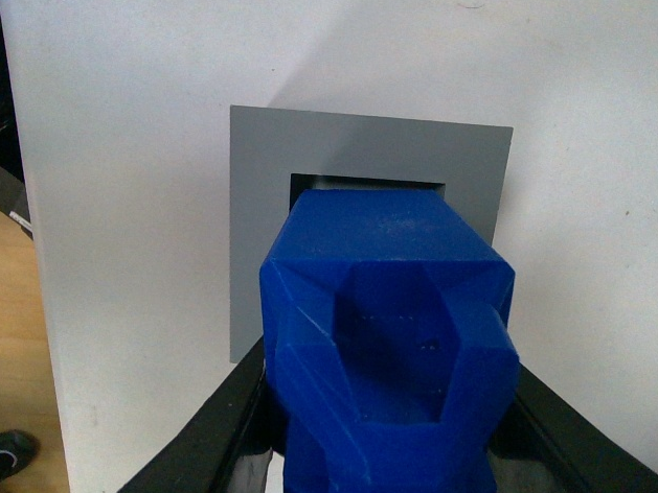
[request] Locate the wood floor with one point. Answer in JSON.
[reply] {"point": [20, 341]}
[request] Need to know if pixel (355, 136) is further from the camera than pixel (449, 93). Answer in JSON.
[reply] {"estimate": false}
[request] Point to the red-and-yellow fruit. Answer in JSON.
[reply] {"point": null}
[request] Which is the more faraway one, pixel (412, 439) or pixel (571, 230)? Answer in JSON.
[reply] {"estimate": "pixel (571, 230)"}
